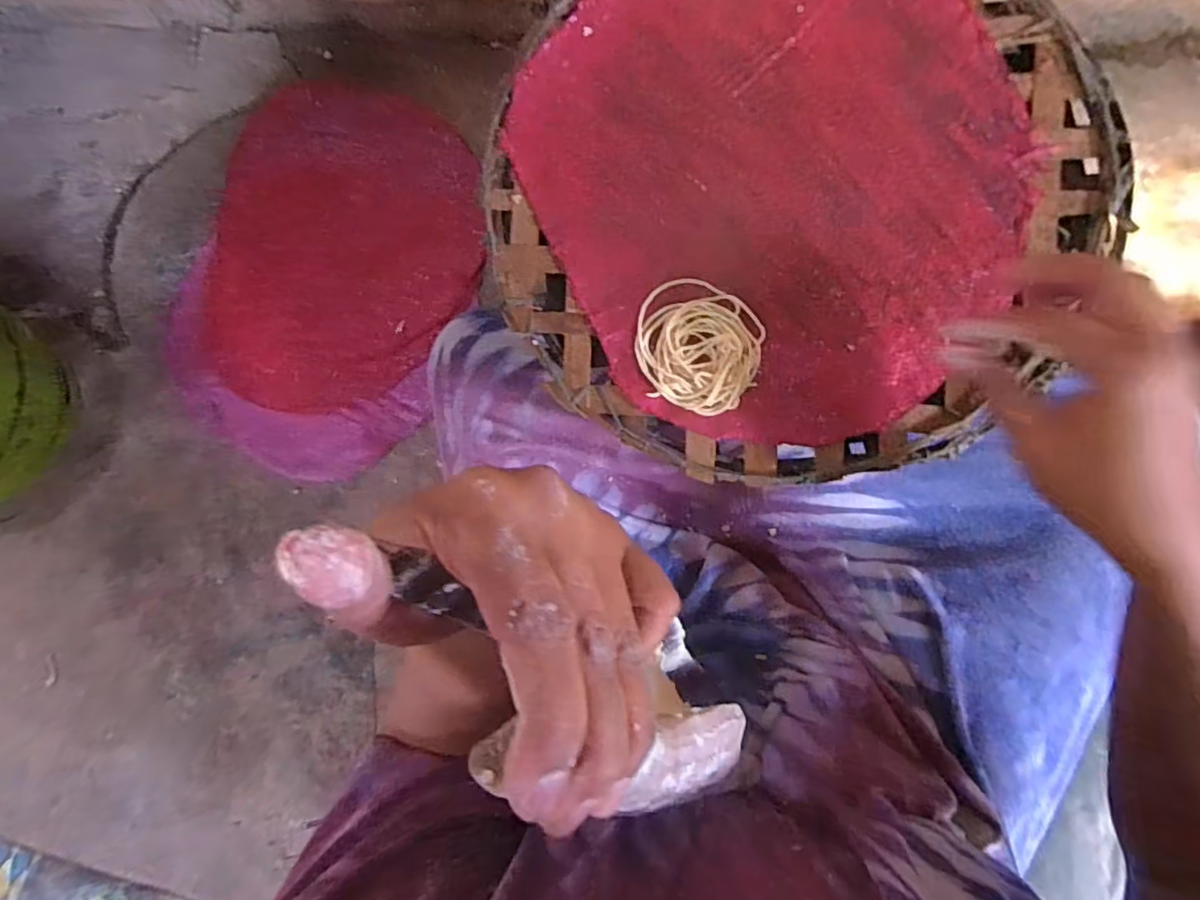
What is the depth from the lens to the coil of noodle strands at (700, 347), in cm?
38.6
